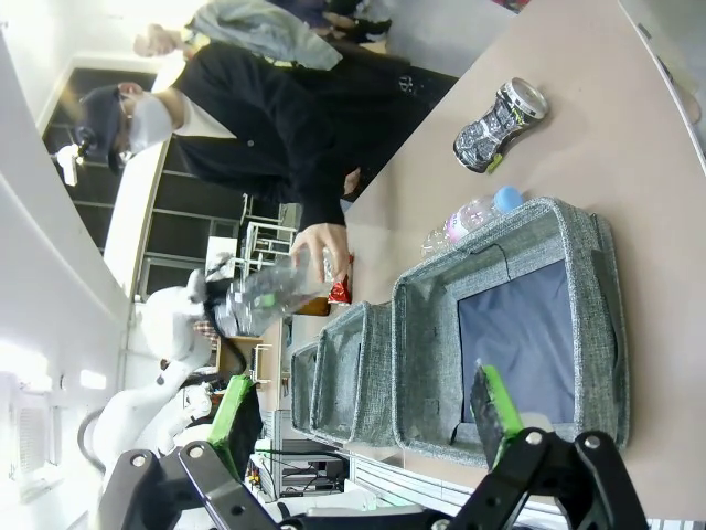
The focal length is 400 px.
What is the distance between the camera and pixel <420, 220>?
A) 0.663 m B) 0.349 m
A) 0.663 m
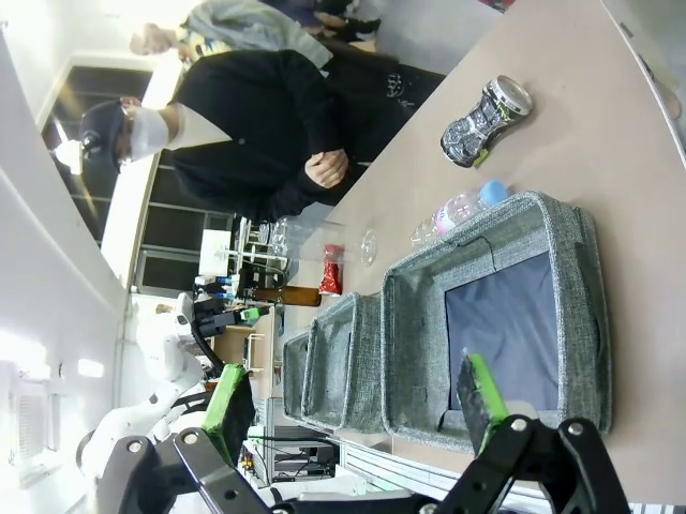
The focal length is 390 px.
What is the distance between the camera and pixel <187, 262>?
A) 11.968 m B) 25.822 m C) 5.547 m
C) 5.547 m
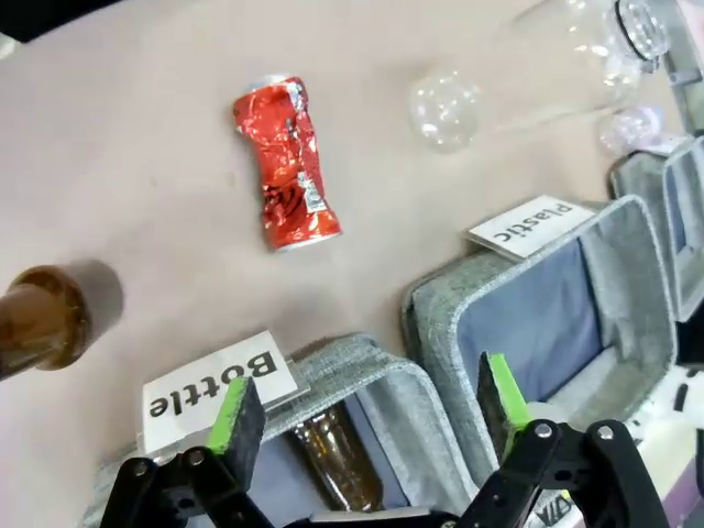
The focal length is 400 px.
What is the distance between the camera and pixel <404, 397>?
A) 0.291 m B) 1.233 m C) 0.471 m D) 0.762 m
A) 0.291 m
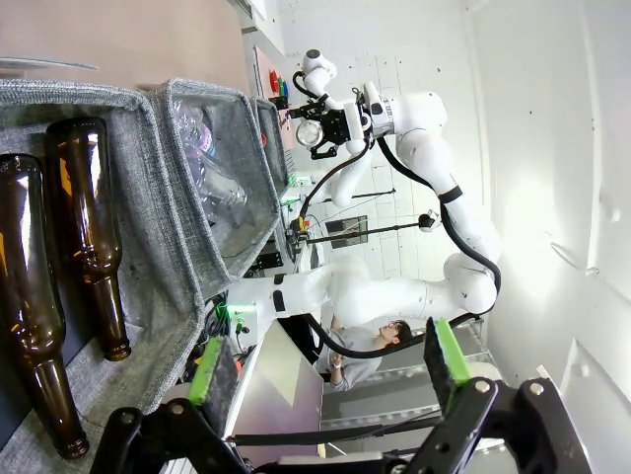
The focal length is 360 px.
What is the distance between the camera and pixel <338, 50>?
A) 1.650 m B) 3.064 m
B) 3.064 m
